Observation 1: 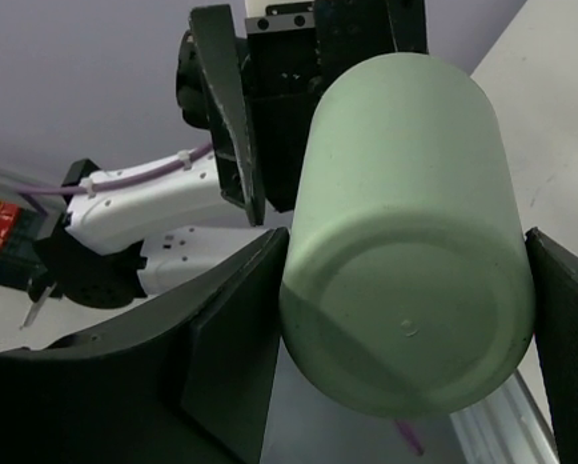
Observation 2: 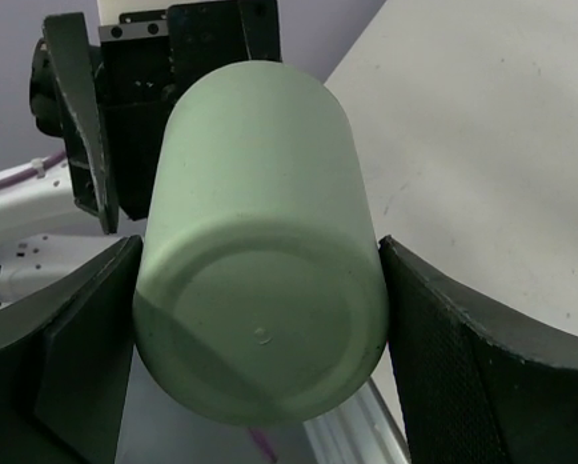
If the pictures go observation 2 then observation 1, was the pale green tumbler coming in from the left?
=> yes
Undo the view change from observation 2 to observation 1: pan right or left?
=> right
